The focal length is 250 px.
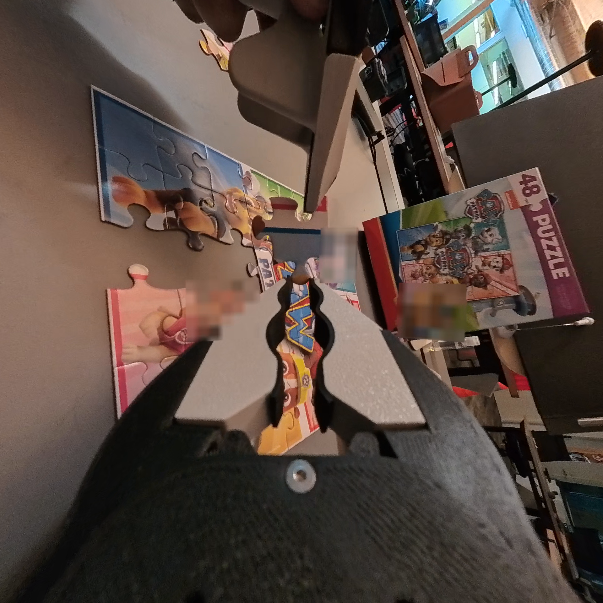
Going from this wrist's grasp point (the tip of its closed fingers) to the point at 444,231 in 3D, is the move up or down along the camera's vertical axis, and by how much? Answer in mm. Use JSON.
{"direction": "up", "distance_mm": 77}

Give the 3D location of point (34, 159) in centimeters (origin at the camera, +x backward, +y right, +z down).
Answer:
(-11.3, -11.9, -6.4)

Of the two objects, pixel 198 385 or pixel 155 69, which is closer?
pixel 198 385

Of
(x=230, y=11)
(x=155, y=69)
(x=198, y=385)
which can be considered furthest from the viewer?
(x=155, y=69)

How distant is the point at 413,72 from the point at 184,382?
94.17 inches

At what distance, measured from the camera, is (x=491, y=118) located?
389 mm

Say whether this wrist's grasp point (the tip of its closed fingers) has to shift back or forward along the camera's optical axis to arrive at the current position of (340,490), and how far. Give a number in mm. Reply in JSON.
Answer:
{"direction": "back", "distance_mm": 105}

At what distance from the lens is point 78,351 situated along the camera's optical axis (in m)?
0.11

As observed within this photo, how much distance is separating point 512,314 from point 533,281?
44mm

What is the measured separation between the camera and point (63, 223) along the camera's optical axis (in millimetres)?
116

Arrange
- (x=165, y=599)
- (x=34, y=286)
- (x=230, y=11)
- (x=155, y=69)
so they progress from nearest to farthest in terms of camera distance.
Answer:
(x=165, y=599) < (x=34, y=286) < (x=230, y=11) < (x=155, y=69)

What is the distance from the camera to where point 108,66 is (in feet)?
0.49

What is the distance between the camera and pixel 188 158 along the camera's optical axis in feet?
0.58

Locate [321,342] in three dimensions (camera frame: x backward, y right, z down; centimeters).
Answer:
(-11.2, 0.9, 1.8)

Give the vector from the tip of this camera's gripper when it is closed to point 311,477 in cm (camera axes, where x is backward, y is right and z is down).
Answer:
(10.1, 0.2, 5.0)

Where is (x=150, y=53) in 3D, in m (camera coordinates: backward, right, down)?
(-0.174, -0.104, -0.171)

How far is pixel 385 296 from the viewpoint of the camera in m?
0.35

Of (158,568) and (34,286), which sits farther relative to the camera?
(34,286)

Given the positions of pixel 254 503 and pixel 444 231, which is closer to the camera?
pixel 254 503

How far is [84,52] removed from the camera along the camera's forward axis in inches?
5.53

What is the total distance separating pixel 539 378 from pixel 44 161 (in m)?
0.51

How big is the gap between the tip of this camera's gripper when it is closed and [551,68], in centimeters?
668.9

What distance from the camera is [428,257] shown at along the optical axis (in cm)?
33.5

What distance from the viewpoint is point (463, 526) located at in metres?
0.04

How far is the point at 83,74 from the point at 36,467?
190mm

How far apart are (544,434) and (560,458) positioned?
303mm

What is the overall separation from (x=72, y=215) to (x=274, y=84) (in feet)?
0.37
